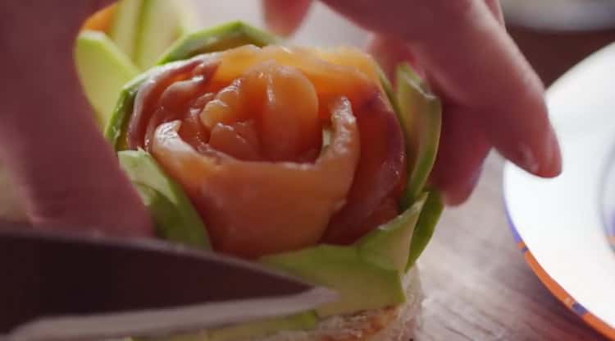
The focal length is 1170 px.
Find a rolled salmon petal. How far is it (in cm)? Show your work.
Pixel: (265, 188)
Opposite edges: (188, 191), (350, 185)
Apparent size = √((350 - 188)² + (191 - 185)²) = 162 px
True size ≈ 3.4 cm
Distance from the camera = focal length × true size / apparent size = 1170 × 3.4 / 162 = 24.6 cm
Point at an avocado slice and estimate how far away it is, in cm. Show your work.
Pixel: (416, 129)
Opposite edges: (408, 65), (418, 195)
Apparent size = √((418 - 408)² + (195 - 65)²) = 130 px
True size ≈ 3.0 cm
Distance from the camera = focal length × true size / apparent size = 1170 × 3.0 / 130 = 27.0 cm
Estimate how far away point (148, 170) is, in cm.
25.1
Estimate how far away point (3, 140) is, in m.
0.221
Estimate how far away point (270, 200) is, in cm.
24.6
